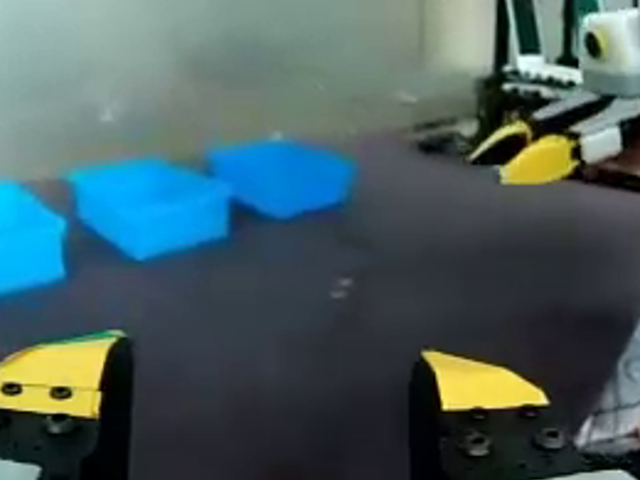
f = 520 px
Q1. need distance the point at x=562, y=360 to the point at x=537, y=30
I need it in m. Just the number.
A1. 0.968

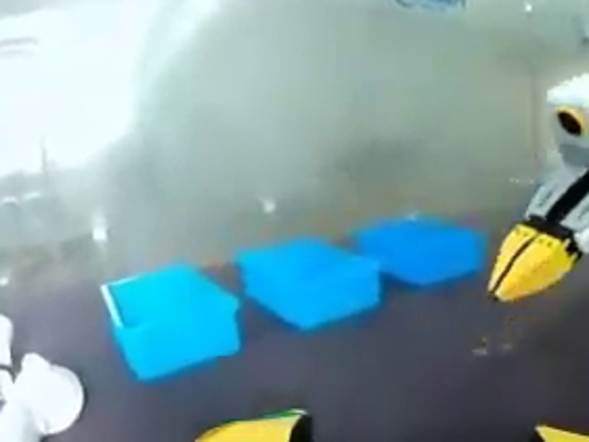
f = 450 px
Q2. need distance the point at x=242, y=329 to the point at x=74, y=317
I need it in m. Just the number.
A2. 0.248

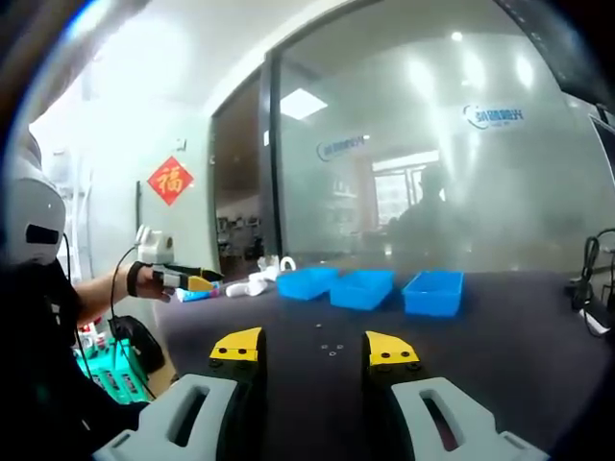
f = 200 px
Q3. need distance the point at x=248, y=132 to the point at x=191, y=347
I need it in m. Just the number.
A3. 1.454

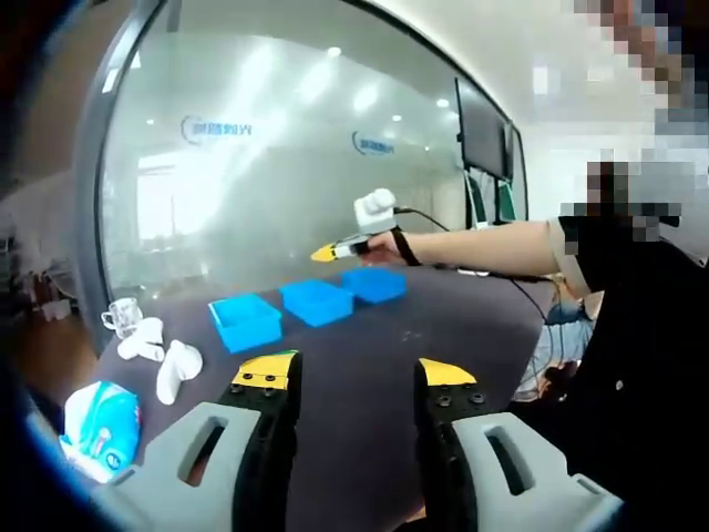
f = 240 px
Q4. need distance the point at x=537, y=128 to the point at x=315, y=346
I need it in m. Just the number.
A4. 3.474

